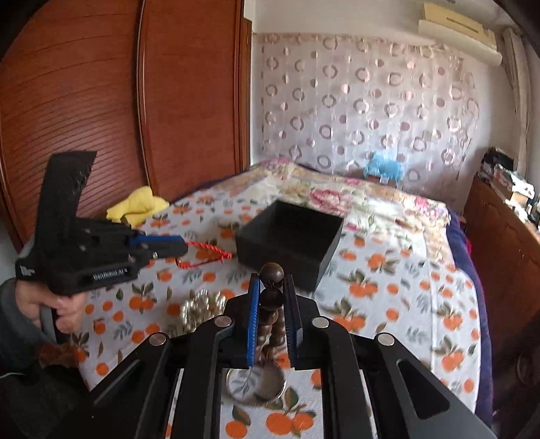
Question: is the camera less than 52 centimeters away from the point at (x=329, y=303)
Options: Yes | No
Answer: Yes

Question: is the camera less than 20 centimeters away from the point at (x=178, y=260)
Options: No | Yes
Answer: No

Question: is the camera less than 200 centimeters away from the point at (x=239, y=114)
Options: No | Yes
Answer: Yes

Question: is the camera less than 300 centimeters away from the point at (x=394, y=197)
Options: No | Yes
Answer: Yes

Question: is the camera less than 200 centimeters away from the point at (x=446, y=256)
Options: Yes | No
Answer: Yes

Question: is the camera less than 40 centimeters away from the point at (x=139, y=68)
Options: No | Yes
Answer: No

